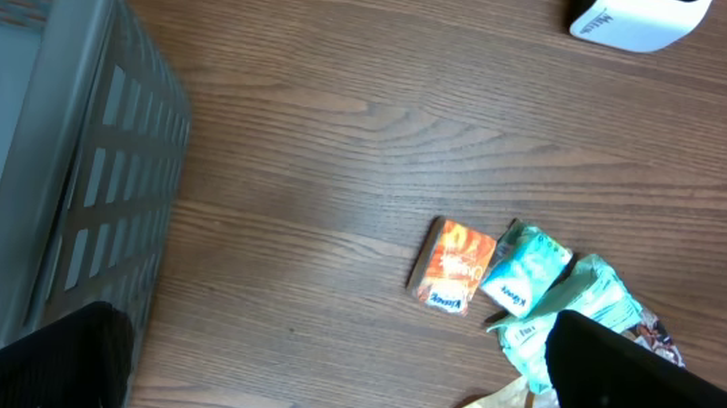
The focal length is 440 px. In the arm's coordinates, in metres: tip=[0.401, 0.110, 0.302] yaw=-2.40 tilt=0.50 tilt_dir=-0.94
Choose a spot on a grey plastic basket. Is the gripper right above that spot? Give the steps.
Grey plastic basket: pixel (45, 119)
Going straight down, the gripper lands at: (312, 225)
Offset right in the picture: about -0.075 m
Offset up in the picture: about 0.048 m
Picture right, in the arm's axes = (cos(yaw), sin(yaw)) = (cos(-2.40), sin(-2.40)) = (-0.737, -0.675)
Picture up, in the arm's axes = (-sin(yaw), cos(yaw)) = (0.675, -0.737)
Move = offset right * picture right + offset up * picture up = -0.075 * (-0.737, -0.675) + 0.048 * (0.675, -0.737) = (0.088, 0.015) m
Goal = tip + move = (0.401, 0.110) + (0.088, 0.015) = (0.489, 0.125) m
Distance to move = sqrt(0.088^2 + 0.015^2) = 0.089 m
Lined up (within 0.02 m)? 0.089 >= 0.02, so no
